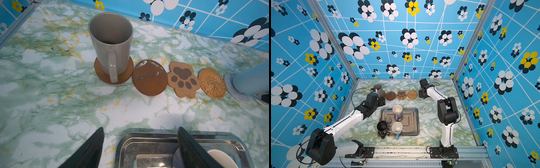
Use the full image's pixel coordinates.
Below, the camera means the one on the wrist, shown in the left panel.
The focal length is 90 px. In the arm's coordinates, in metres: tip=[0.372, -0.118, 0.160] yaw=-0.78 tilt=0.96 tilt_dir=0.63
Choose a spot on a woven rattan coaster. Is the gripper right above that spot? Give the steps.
Woven rattan coaster: pixel (212, 86)
Spot straight below the gripper: (126, 131)
Error right in the image ≈ 0.288 m
Error up in the image ≈ 0.125 m
Image right, in the arm's axes = (cos(yaw), sin(yaw)) = (cos(-0.78), sin(-0.78)) = (0.711, -0.703)
Image up, in the arm's axes = (-sin(yaw), cos(yaw)) = (0.703, 0.711)
Move = error right × image right + error up × image up = 0.288 × (0.711, -0.703) + 0.125 × (0.703, 0.711) = (0.293, -0.114) m
New position = tip + move = (0.372, -0.118) + (0.293, -0.114) = (0.665, -0.232) m
Distance to move = √(0.293² + (-0.114)²) = 0.314 m
Lined up (within 0.02 m)? 0.314 ≥ 0.02, so no
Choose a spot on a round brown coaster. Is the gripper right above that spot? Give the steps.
Round brown coaster: pixel (125, 77)
Spot straight below the gripper: (126, 131)
Error right in the image ≈ -0.010 m
Error up in the image ≈ 0.127 m
Image right, in the arm's axes = (cos(yaw), sin(yaw)) = (cos(-0.78), sin(-0.78)) = (0.711, -0.703)
Image up, in the arm's axes = (-sin(yaw), cos(yaw)) = (0.703, 0.711)
Move = error right × image right + error up × image up = -0.010 × (0.711, -0.703) + 0.127 × (0.703, 0.711) = (0.082, 0.097) m
New position = tip + move = (0.372, -0.118) + (0.082, 0.097) = (0.454, -0.021) m
Distance to move = √(0.082² + 0.097²) = 0.127 m
Lined up (within 0.02 m)? 0.127 ≥ 0.02, so no
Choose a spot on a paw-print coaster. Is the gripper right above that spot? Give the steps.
Paw-print coaster: pixel (182, 81)
Spot straight below the gripper: (126, 131)
Error right in the image ≈ 0.174 m
Error up in the image ≈ 0.131 m
Image right, in the arm's axes = (cos(yaw), sin(yaw)) = (cos(-0.78), sin(-0.78)) = (0.711, -0.703)
Image up, in the arm's axes = (-sin(yaw), cos(yaw)) = (0.703, 0.711)
Move = error right × image right + error up × image up = 0.174 × (0.711, -0.703) + 0.131 × (0.703, 0.711) = (0.216, -0.029) m
New position = tip + move = (0.372, -0.118) + (0.216, -0.029) = (0.588, -0.147) m
Distance to move = √(0.216² + (-0.029)²) = 0.218 m
Lined up (within 0.02 m)? 0.218 ≥ 0.02, so no
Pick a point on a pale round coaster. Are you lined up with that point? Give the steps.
Pale round coaster: pixel (230, 88)
Spot straight below the gripper: (126, 131)
Error right in the image ≈ 0.359 m
Error up in the image ≈ 0.119 m
Image right, in the arm's axes = (cos(yaw), sin(yaw)) = (cos(-0.78), sin(-0.78)) = (0.711, -0.703)
Image up, in the arm's axes = (-sin(yaw), cos(yaw)) = (0.703, 0.711)
Move = error right × image right + error up × image up = 0.359 × (0.711, -0.703) + 0.119 × (0.703, 0.711) = (0.339, -0.168) m
New position = tip + move = (0.372, -0.118) + (0.339, -0.168) = (0.711, -0.286) m
Distance to move = √(0.339² + (-0.168)²) = 0.378 m
Lined up (within 0.02 m)? 0.378 ≥ 0.02, so no
